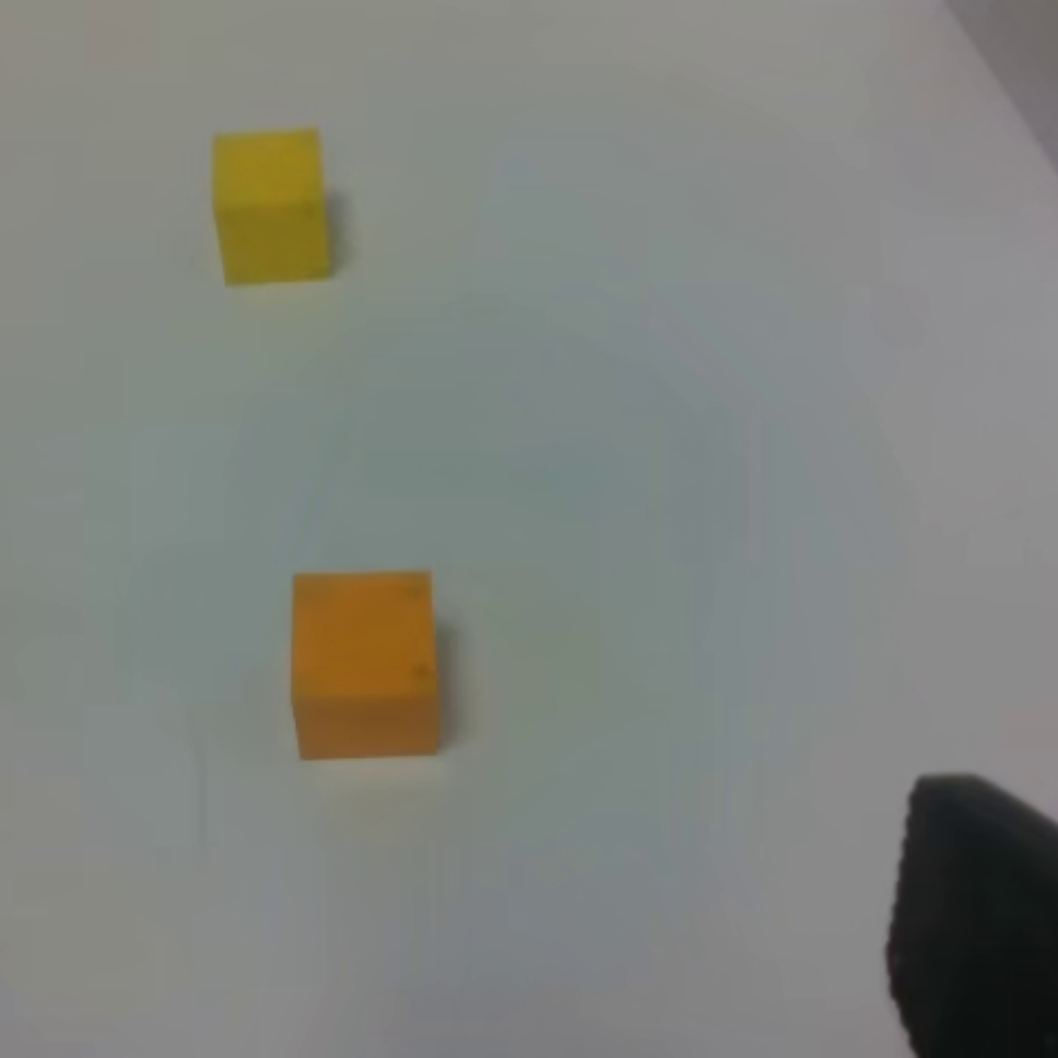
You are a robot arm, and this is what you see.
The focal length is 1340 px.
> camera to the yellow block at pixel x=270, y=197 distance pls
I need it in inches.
19.2 inches
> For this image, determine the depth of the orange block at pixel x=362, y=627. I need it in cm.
37.5 centimeters
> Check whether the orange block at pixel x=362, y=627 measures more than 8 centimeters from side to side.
no
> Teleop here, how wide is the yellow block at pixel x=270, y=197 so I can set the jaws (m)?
0.040 meters
